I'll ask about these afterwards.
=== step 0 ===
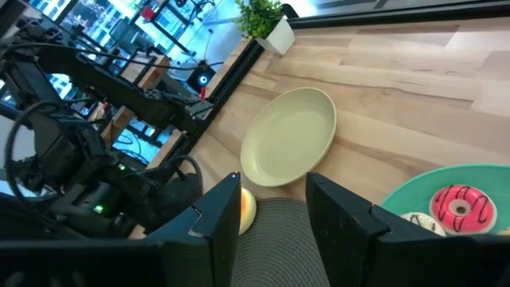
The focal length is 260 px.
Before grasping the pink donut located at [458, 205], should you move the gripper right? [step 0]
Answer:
yes
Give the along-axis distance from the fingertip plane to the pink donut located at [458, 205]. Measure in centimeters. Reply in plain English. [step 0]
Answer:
About 10.8 centimetres, forward only.
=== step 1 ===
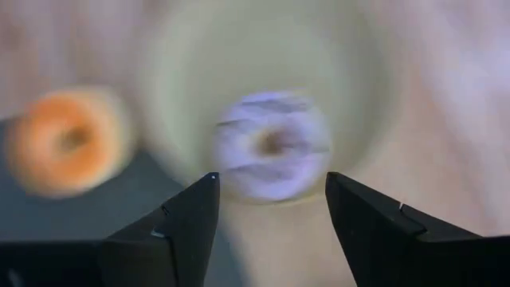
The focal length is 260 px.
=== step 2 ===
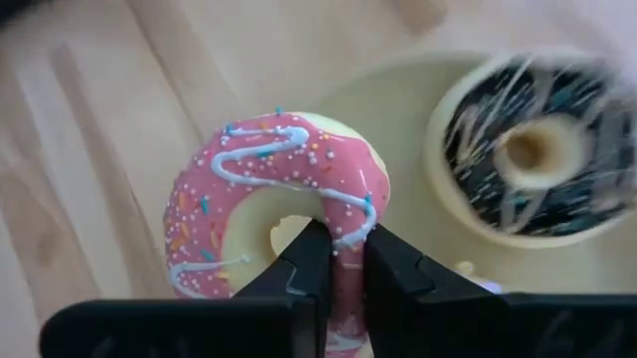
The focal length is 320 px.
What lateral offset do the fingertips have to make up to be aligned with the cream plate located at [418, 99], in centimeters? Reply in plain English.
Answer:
I'd say 4.3 centimetres right.
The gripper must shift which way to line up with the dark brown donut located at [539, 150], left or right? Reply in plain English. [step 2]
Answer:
Looks like right.
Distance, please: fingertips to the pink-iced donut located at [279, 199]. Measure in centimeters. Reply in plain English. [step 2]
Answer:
The fingertips are 3.0 centimetres from the pink-iced donut located at [279, 199].
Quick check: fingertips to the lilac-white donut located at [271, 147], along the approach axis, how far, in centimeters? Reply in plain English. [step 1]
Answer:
About 7.9 centimetres.
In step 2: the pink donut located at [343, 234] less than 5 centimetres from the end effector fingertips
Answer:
yes
